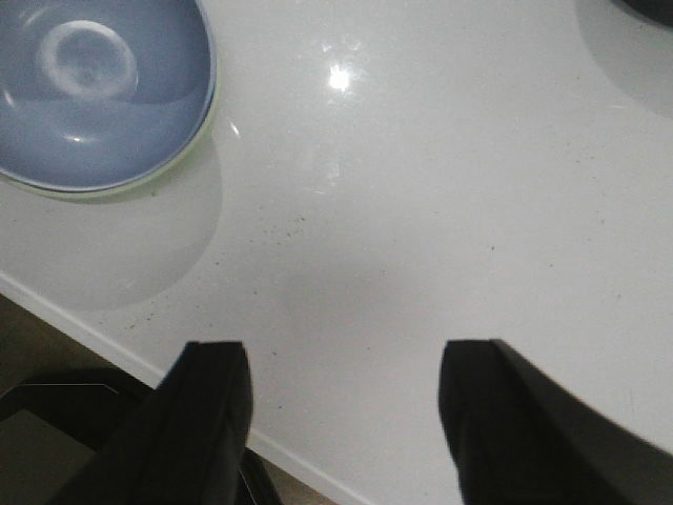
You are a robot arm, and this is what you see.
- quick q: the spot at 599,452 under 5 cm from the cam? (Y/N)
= N
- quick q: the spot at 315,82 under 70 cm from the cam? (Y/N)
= Y
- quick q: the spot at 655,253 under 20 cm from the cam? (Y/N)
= N
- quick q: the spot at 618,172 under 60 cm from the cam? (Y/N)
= Y
